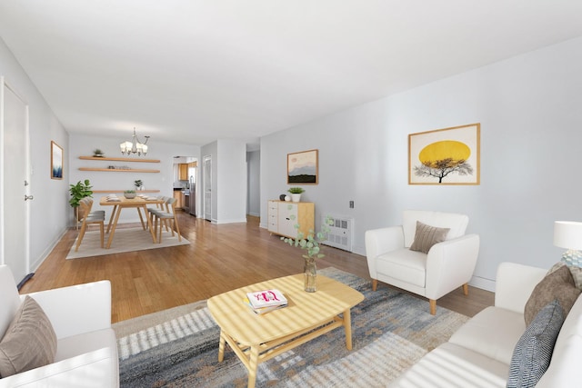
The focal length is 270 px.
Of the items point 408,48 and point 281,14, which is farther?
point 408,48

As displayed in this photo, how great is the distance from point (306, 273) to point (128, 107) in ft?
14.2

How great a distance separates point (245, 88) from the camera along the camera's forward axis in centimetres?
364

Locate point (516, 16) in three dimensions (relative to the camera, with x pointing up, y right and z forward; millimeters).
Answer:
(1374, 1743, 2086)

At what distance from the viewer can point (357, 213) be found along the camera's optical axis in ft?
14.5

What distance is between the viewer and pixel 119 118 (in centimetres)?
522

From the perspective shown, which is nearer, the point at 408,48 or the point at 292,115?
the point at 408,48

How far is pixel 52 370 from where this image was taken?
807 mm

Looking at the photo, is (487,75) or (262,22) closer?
(262,22)

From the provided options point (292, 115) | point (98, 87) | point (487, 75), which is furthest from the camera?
point (292, 115)

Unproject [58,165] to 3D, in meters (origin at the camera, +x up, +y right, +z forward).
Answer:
(0.56, -4.64, 5.38)

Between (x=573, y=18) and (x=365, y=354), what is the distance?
3.03 m

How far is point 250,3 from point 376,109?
2670 millimetres

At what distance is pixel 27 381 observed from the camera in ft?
2.49

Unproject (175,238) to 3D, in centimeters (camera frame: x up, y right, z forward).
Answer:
(-91, -236, 547)

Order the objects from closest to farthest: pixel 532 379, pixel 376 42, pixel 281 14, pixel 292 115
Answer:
pixel 532 379
pixel 281 14
pixel 376 42
pixel 292 115

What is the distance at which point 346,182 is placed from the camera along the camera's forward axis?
462cm

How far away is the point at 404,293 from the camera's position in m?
2.79

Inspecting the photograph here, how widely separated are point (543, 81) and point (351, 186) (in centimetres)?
258

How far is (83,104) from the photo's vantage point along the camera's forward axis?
14.3 ft

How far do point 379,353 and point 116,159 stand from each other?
820 centimetres

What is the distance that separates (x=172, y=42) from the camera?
2461 millimetres

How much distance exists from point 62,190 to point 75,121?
1.67 m
